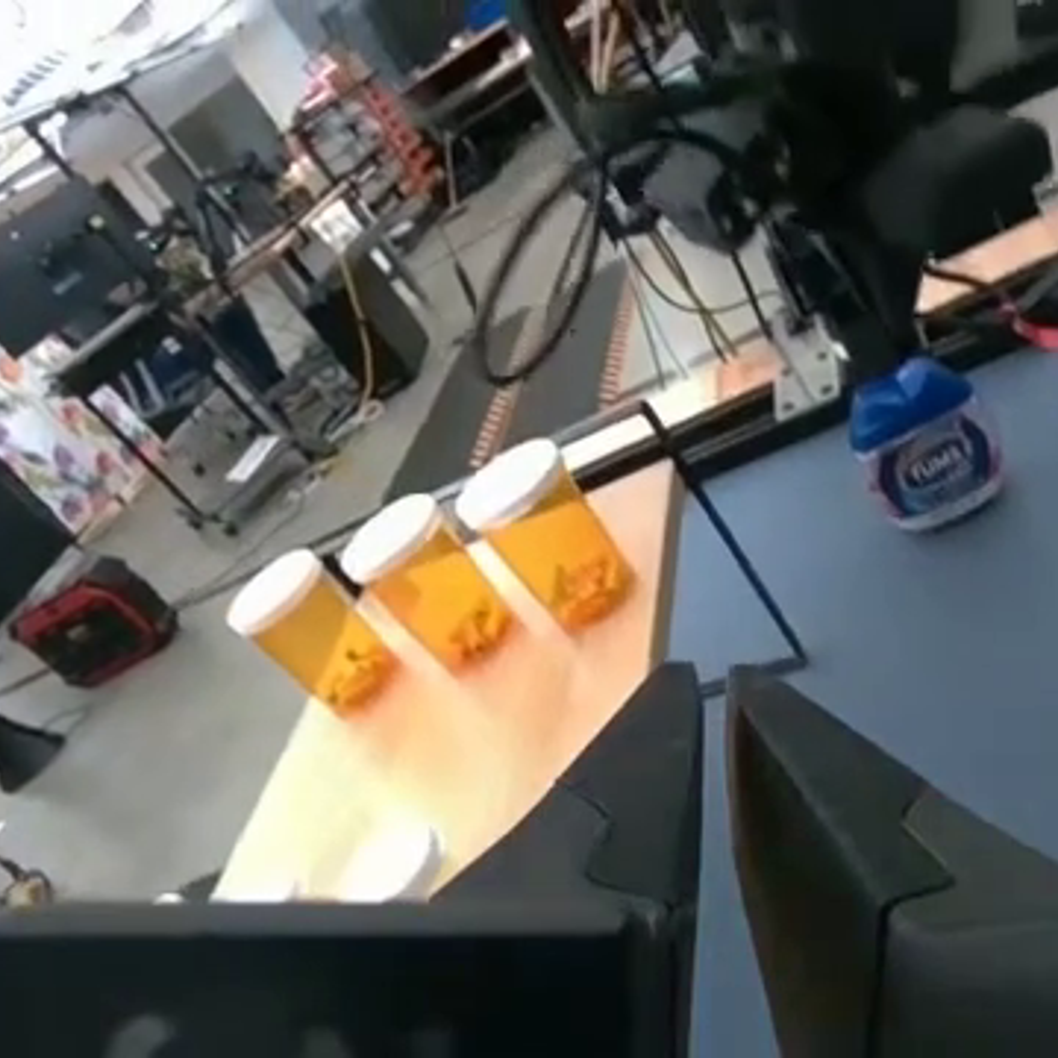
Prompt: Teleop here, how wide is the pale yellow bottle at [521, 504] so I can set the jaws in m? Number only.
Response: 0.039

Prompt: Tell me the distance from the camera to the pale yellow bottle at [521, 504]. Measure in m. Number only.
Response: 0.357

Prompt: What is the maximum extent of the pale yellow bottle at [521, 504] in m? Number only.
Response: 0.075

